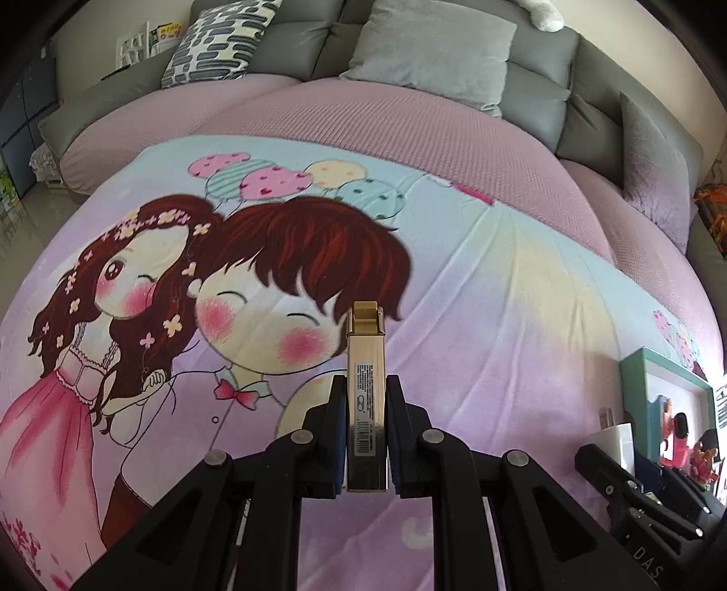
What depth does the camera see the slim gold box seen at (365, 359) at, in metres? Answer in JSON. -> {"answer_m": 0.112}
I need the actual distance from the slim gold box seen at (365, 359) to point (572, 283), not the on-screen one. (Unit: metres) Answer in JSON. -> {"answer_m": 0.225}
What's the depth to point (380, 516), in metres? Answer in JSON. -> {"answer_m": 0.109}
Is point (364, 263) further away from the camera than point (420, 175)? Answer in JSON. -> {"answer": false}
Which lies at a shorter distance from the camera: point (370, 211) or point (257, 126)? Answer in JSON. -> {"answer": "point (370, 211)"}
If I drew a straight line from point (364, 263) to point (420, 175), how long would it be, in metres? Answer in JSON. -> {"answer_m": 0.153}
